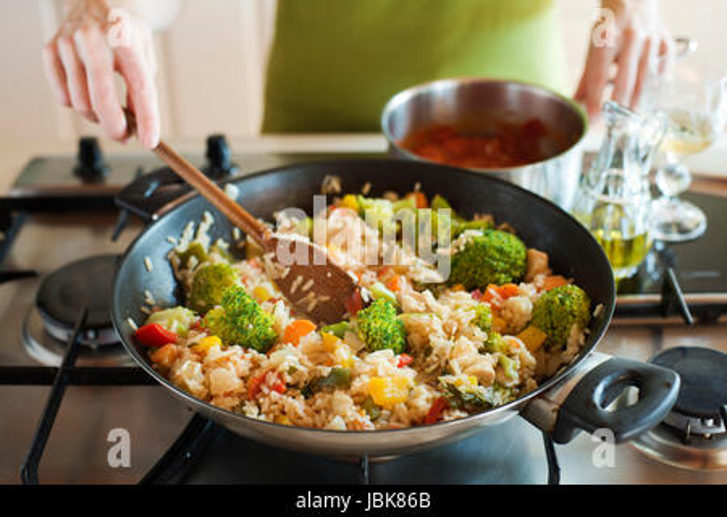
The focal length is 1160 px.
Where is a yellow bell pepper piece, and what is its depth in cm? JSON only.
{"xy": [388, 390], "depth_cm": 64.9}
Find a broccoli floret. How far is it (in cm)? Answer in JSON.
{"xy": [488, 260], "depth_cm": 73.8}
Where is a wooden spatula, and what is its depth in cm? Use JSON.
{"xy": [293, 277], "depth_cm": 74.5}
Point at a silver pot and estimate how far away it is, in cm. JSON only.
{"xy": [487, 118], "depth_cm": 90.9}
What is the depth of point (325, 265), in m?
0.730
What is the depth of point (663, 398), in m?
0.596
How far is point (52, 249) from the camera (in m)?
0.869
